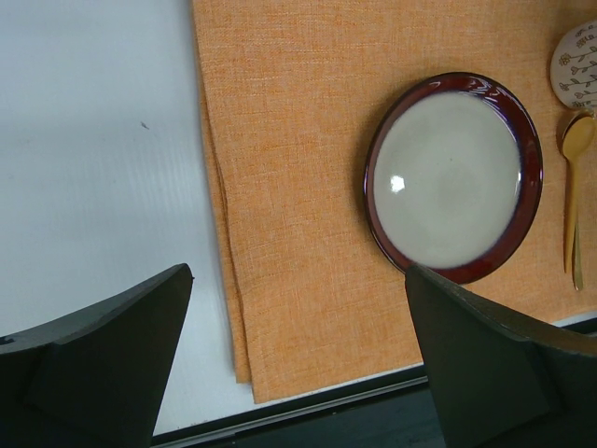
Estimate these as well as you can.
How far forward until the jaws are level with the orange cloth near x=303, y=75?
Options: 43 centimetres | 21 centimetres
21 centimetres
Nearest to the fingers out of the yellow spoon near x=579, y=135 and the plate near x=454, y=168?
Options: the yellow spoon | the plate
the plate
